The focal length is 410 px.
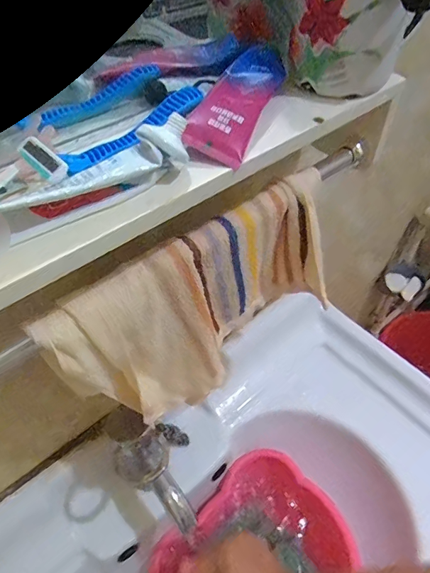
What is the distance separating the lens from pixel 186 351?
0.384 meters

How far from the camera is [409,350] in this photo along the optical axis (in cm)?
147.1

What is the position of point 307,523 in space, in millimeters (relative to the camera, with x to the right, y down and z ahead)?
(130, 333, 575)

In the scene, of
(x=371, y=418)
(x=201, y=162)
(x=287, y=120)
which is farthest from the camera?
(x=371, y=418)

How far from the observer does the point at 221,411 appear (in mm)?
645

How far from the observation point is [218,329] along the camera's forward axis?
1.488ft

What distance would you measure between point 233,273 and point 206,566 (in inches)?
12.76

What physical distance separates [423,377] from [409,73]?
0.580 m

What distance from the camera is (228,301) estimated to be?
16.67 inches

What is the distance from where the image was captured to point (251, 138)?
11.62 inches

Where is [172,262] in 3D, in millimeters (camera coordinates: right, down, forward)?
(-33, -19, 320)

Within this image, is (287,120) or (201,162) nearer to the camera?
(201,162)

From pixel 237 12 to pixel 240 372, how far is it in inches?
20.38

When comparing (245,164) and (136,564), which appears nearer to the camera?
(245,164)

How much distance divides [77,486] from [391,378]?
48.8 cm

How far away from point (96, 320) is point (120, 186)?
0.322ft

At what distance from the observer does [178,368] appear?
1.298ft

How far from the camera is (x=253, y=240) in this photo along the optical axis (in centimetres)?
37.4

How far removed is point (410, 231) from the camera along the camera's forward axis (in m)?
0.994

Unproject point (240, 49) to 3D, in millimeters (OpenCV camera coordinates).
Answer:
(22, -204, 351)

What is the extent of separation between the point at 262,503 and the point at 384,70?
0.563 meters

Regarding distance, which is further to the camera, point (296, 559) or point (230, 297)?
point (296, 559)

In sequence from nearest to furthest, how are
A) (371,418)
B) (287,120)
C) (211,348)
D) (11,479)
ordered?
(287,120) → (211,348) → (11,479) → (371,418)
